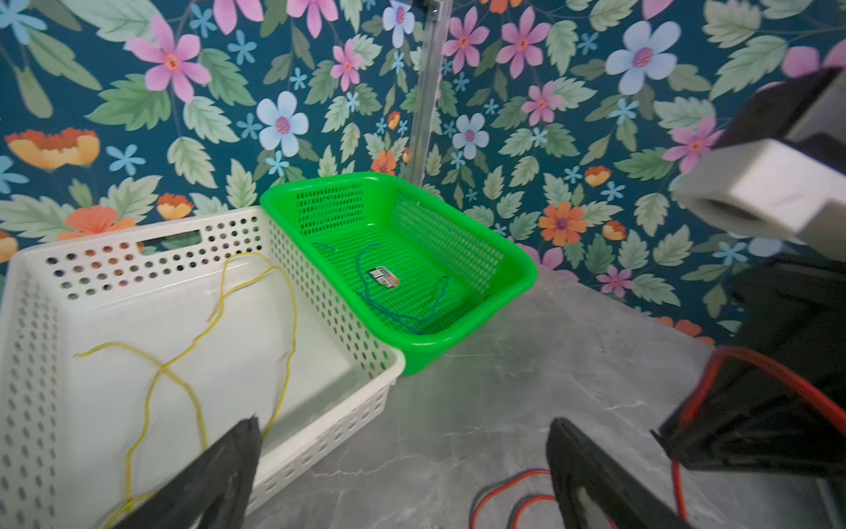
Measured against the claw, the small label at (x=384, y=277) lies left.
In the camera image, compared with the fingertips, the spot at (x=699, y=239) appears higher.
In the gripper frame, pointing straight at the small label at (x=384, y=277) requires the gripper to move down.
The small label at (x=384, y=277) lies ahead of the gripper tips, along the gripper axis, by 0.36 meters.
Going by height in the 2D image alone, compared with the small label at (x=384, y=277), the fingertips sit lower.
